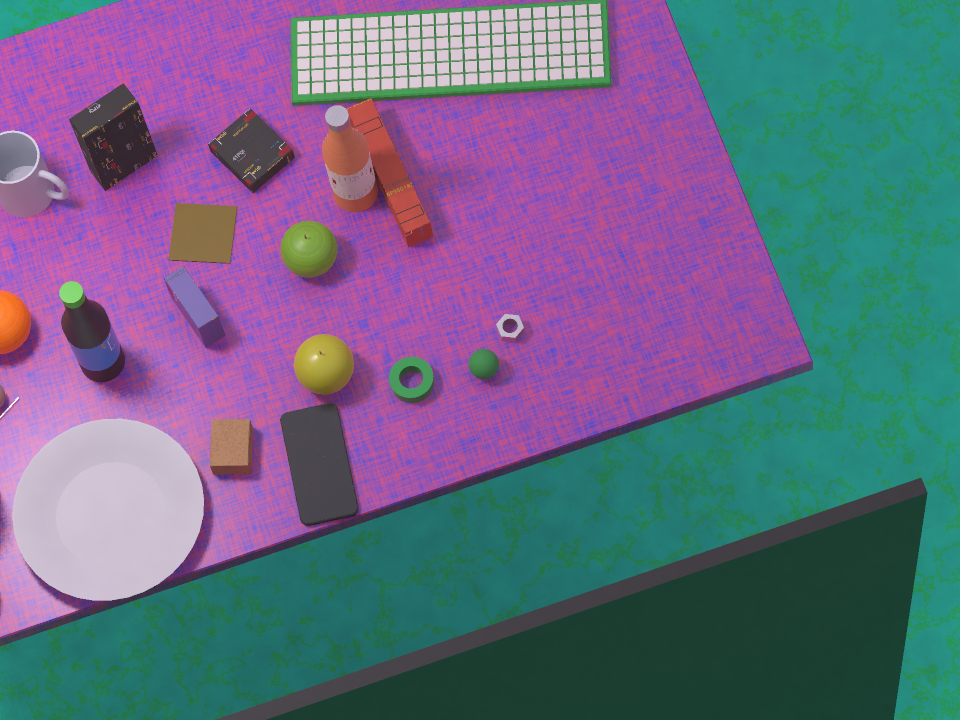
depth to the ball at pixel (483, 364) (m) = 4.42
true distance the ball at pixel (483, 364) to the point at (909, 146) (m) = 1.40
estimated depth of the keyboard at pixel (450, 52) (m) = 4.62
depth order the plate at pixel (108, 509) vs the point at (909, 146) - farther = point at (909, 146)
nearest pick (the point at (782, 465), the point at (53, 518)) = point at (53, 518)
